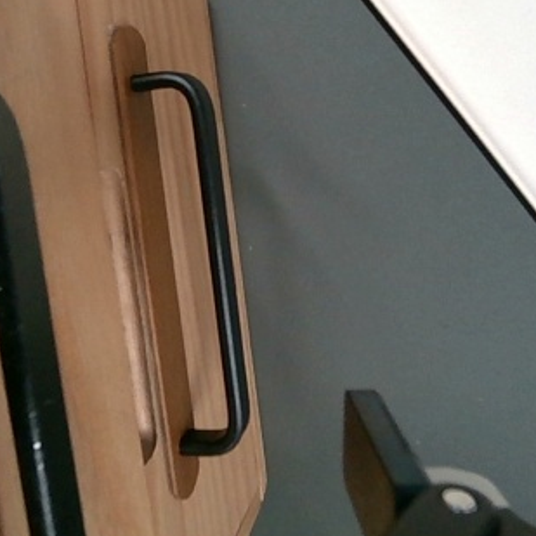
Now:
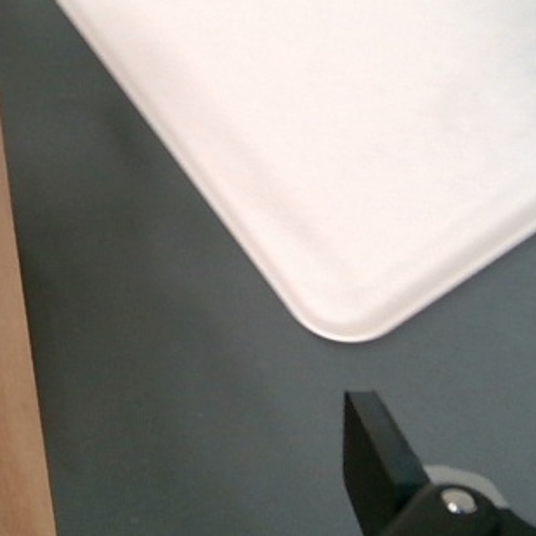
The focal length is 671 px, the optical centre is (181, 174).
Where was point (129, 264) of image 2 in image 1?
[416, 244]
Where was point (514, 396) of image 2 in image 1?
out of view
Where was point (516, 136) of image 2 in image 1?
out of view
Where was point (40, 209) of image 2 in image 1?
[316, 185]
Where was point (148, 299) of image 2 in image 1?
[436, 280]
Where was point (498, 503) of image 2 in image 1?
on the gripper
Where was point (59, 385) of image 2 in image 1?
[333, 365]
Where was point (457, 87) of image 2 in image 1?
out of view
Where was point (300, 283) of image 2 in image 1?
out of view
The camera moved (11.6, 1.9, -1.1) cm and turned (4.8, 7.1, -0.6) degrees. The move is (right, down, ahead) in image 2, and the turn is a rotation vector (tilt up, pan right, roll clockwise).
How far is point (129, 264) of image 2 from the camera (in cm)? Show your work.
Match in image 1: (416, 244)
Lens distortion: small
Without the rotation = (416, 244) rotated by (-4.8, -7.1, 0.6) degrees = (327, 300)
Disparity in x = 327 - 129 = 198 px
Pixels from centre = 327 - 181 = 146 px
Depth = (focal length · move right - pixels from centre · move ahead) / disparity = (671 · 11.6 - 146 · (-1.1)) / 198 = (7783.6 - (-160.6)) / 198 = 7944.2 / 198 = 40.1 cm
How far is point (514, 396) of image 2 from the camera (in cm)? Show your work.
Match in image 1: out of view, so can't triangulate
Depth ≈ 35.5 cm
